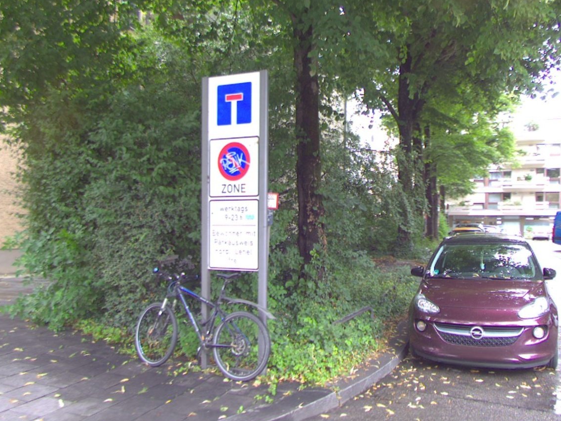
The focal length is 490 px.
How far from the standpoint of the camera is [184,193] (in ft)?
20.7

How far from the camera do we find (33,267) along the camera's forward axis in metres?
6.29

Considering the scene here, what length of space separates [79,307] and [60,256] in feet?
3.22

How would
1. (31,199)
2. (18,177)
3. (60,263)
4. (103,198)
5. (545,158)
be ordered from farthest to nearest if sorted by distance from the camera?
(545,158) > (18,177) > (31,199) > (60,263) > (103,198)

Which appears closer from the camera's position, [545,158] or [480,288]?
[480,288]

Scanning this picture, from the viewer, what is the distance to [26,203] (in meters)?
8.20

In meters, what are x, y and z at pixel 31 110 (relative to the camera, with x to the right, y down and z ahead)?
(-3.81, -1.47, 7.82)

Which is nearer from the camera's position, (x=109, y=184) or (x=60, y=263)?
(x=109, y=184)

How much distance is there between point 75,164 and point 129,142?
1.14 meters

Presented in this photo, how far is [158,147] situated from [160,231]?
3.75 feet

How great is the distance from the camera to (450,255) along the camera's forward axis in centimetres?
816

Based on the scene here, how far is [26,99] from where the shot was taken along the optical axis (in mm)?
7881

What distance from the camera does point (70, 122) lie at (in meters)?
7.19

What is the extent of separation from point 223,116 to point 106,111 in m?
2.78

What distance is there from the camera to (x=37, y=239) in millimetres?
7857

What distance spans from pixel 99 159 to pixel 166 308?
225 centimetres

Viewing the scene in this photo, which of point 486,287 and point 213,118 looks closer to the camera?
point 213,118

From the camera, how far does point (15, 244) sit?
20.9 ft

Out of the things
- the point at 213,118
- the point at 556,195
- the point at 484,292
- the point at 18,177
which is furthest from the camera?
the point at 556,195

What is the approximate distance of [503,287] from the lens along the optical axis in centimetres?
553

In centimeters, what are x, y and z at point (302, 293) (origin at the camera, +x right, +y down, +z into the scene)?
(34, 120, 729)

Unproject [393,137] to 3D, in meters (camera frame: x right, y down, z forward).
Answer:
(3.11, -1.90, 13.31)

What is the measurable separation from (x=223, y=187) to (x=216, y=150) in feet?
1.19
